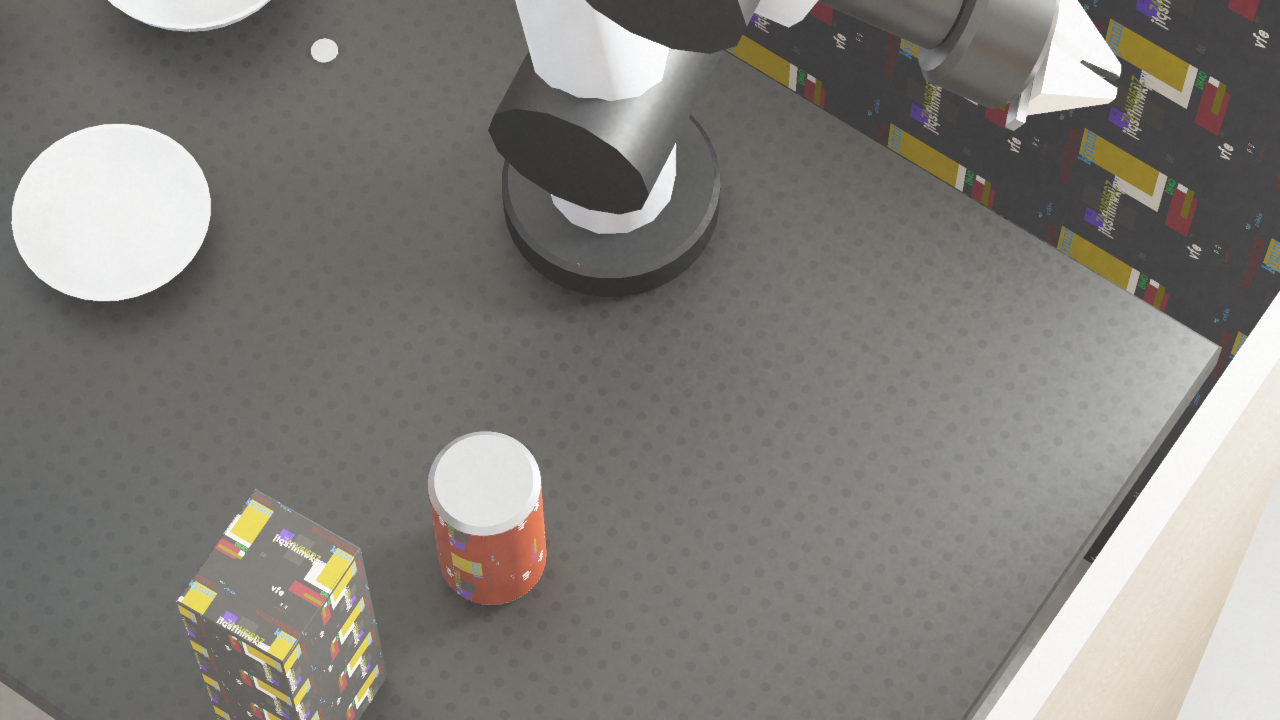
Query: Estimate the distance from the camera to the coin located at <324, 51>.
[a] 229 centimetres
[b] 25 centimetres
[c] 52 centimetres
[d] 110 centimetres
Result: [a]
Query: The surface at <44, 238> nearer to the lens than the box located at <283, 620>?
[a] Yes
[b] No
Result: [b]
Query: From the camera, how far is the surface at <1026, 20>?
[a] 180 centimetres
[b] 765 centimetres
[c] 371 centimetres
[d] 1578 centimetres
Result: [a]
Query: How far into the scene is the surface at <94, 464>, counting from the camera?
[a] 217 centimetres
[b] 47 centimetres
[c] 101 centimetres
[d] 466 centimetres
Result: [a]
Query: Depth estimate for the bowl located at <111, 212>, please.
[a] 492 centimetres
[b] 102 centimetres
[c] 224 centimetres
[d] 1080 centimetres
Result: [c]
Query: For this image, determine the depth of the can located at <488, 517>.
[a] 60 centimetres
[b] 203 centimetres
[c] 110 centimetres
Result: [b]
